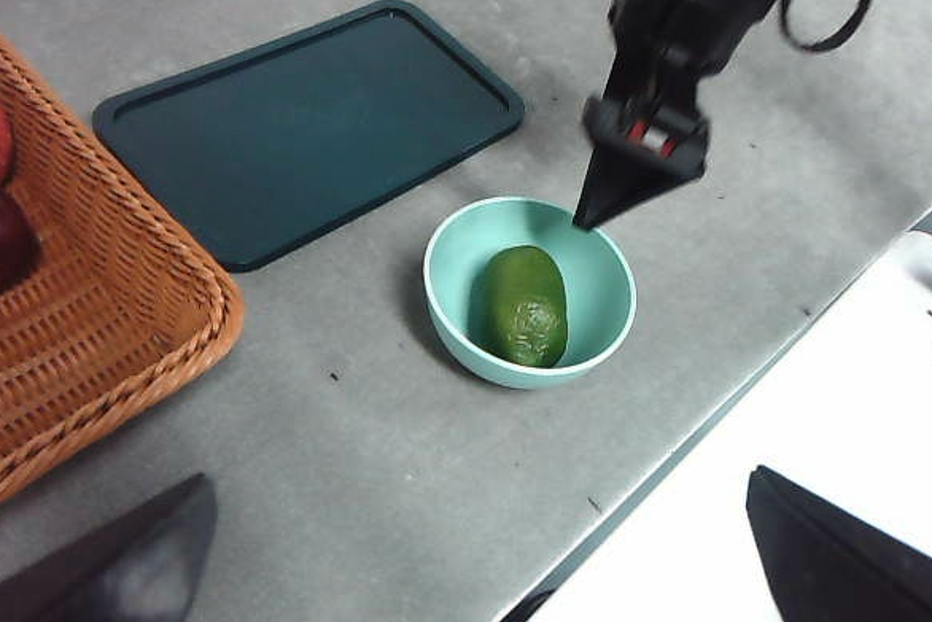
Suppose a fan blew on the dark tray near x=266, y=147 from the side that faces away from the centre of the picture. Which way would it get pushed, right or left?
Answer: right
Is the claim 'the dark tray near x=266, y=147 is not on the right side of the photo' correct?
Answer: yes
